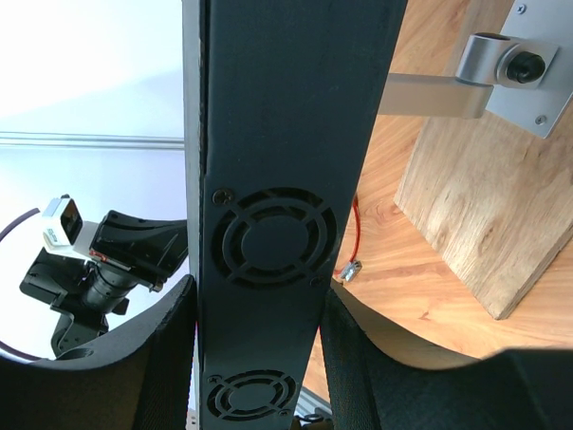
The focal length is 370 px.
> You're trying to reach the wooden board seen at (485, 190). Move left or right? Answer in a sentence.
That's right.
> How much more forward travel do the fingers need to be level with the wooden board seen at (485, 190)? Answer in a sentence.
That'd be 19.1 cm.
